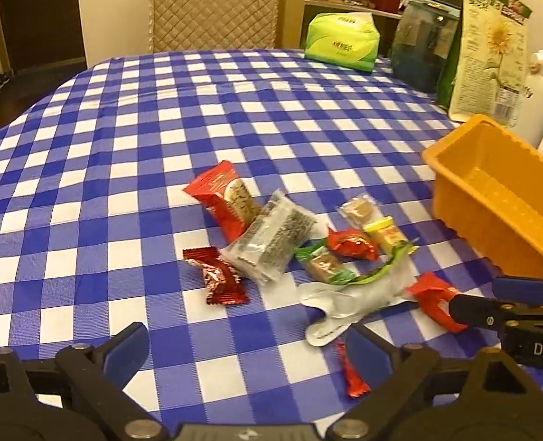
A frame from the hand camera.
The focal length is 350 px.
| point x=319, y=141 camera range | 41 cm |
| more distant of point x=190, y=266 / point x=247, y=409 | point x=190, y=266 |
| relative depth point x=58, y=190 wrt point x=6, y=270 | 7 cm |
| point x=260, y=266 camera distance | 25 cm |
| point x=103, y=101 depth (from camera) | 44 cm |
